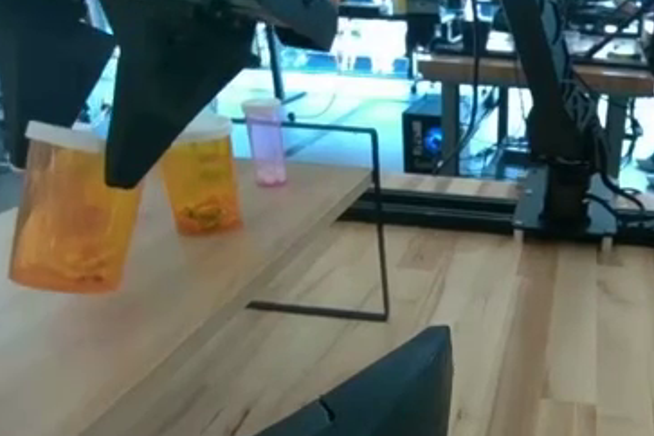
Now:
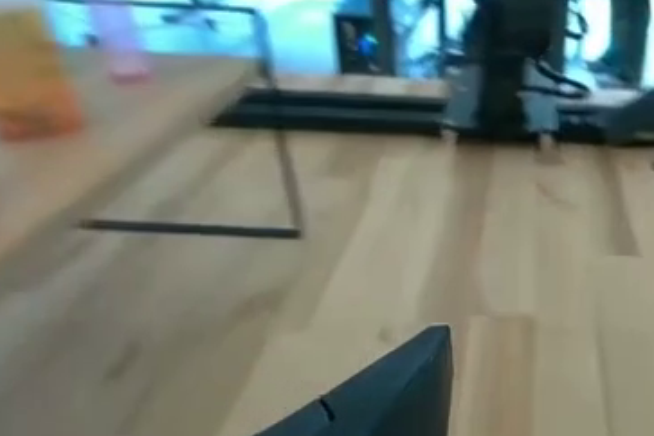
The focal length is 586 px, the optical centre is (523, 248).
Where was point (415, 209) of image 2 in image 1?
[487, 301]
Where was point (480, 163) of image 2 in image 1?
[545, 260]
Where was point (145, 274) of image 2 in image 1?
[254, 347]
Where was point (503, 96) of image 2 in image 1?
[569, 202]
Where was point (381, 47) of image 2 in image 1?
[446, 145]
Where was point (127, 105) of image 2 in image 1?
[272, 207]
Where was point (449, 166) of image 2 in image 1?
[518, 262]
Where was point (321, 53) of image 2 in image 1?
[392, 148]
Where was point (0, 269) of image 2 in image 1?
[197, 338]
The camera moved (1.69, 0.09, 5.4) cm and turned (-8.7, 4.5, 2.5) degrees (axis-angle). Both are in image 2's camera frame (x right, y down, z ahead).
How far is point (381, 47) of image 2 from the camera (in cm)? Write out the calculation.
Match in image 1: (446, 145)
Lens distortion: small
Without the rotation = (446, 145) rotated by (8.7, -4.5, -2.5) degrees = (388, 53)
Shift in x = 388 - 381 = 7 px, too small to triangulate
Estimated depth ≈ 198.5 cm
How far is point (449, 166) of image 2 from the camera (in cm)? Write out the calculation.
Match in image 1: (518, 262)
Lens distortion: small
Without the rotation = (518, 262) rotated by (8.7, -4.5, -2.5) degrees = (470, 174)
Shift in x = 470 - 449 = 21 px
Pixels from centre = 470 - 523 = -53 px
Depth = (focal length × move right - pixels from centre × move ahead) / shift = (586 × 1.69 - (-53) × 5.4) / 21 = (990.34 - (-286.2)) / 21 = 1276.54 / 21 = 60.8 cm
